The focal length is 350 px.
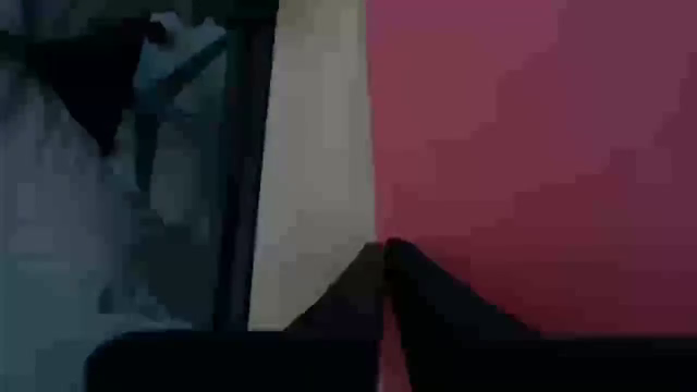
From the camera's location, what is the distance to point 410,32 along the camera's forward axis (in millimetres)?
121

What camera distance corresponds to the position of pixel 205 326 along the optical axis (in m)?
0.139

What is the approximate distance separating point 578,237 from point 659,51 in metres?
0.057

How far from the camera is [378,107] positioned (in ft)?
0.398

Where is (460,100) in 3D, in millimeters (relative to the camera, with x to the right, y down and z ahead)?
(36, -31, 113)

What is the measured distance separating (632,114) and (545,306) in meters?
0.060

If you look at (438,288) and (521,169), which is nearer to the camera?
(438,288)

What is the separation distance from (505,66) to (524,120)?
18mm

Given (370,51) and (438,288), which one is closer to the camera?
(438,288)

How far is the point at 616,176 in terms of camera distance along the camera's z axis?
99 mm

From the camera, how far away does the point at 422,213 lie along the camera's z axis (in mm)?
113

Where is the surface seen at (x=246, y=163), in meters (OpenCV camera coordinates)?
(-0.040, -0.013, 0.139)

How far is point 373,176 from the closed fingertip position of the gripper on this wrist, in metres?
0.028

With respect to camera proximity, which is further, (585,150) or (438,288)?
(585,150)

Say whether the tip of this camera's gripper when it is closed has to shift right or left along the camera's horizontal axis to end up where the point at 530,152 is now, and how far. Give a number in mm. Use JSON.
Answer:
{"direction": "right", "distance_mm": 44}

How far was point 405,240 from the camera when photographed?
11.3cm

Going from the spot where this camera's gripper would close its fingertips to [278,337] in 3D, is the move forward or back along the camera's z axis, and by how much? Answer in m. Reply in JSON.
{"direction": "back", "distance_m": 0.074}

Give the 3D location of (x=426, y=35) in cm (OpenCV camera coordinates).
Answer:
(2.6, -5.5, 11.9)

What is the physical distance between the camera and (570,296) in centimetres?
9.9

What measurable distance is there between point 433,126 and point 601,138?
0.157 ft

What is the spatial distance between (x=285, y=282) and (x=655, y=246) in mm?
113

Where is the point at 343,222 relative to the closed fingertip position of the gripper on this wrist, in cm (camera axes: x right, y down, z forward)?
(-1.2, -1.0, 1.5)

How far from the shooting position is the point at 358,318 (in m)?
0.061

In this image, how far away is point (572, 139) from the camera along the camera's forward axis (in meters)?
0.103
